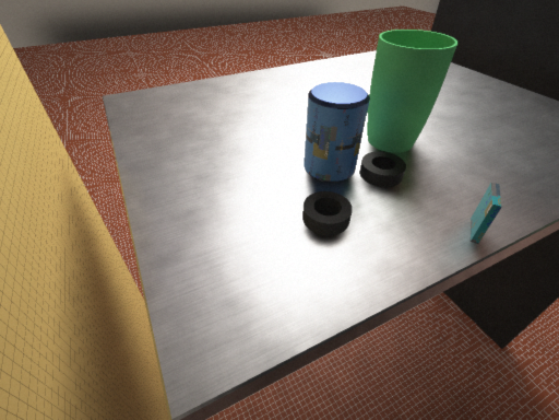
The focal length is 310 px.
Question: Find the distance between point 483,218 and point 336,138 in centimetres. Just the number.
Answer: 17.8

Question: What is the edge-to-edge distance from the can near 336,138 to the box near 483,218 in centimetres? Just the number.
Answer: 15.0

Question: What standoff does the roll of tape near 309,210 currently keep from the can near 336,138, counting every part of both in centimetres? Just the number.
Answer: 4.0

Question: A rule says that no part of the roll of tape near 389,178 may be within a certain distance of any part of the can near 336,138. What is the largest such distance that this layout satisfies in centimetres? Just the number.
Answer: 0.5

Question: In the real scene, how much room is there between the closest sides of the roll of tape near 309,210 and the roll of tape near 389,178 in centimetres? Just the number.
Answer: 6.7

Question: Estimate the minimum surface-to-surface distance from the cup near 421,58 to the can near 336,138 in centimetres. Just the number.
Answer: 4.8

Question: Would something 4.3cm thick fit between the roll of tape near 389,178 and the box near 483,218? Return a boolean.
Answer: True

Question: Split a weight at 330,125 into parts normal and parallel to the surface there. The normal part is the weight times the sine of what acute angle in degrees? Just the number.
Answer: 0

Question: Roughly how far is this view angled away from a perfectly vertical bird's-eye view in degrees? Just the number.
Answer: 48

